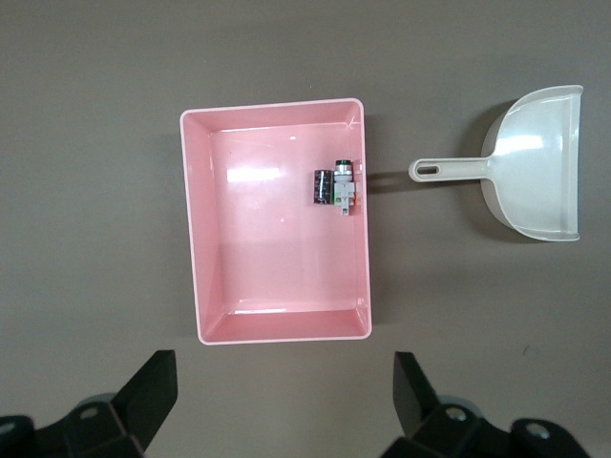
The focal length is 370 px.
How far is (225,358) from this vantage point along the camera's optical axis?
24.27 inches

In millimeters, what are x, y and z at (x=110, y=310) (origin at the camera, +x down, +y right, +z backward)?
(129, -330, -613)

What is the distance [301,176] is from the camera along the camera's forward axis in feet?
1.93

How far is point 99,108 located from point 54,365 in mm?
438

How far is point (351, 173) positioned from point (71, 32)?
19.33 inches

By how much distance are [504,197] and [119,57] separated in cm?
64.5

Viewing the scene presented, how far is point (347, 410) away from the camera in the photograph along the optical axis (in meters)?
0.62

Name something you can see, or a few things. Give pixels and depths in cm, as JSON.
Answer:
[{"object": "white block", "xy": [344, 187], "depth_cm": 54.6}, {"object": "small black cylinder", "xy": [324, 187], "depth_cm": 56.4}, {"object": "bin", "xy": [277, 248], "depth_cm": 59.8}]

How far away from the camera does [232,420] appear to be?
626 mm

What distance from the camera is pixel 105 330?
61.6 centimetres

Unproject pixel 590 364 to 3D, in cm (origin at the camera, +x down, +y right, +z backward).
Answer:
(21.8, 46.6, -60.6)

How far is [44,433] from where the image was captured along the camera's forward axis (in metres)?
0.10

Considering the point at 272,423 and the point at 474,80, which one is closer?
the point at 474,80

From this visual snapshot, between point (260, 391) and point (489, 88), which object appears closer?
point (489, 88)

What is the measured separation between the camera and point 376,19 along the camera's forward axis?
0.56m

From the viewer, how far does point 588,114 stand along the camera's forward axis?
22.52 inches

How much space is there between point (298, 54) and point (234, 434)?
2.079 feet
